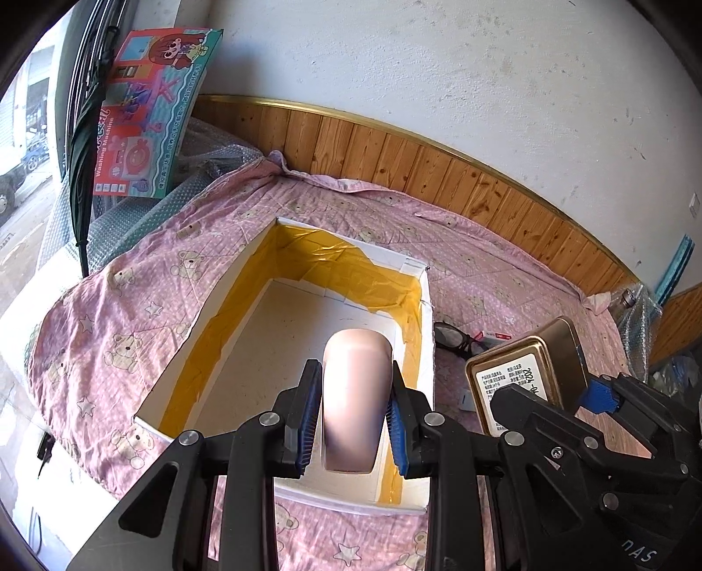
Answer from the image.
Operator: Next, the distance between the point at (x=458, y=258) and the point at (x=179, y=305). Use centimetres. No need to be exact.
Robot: roughly 63 cm
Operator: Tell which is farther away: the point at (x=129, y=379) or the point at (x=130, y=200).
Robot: I'd go with the point at (x=130, y=200).
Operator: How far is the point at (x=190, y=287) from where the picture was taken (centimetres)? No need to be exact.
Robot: Roughly 37 cm.
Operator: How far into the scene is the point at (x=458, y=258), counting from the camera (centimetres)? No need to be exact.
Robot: It's 65 cm away.
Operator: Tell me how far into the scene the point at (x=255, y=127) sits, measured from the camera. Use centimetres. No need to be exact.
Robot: About 65 cm from the camera.
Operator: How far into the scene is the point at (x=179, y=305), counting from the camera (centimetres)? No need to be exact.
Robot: Roughly 35 cm.
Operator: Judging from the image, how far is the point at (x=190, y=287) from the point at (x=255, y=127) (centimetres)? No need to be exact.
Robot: Looks like 56 cm.
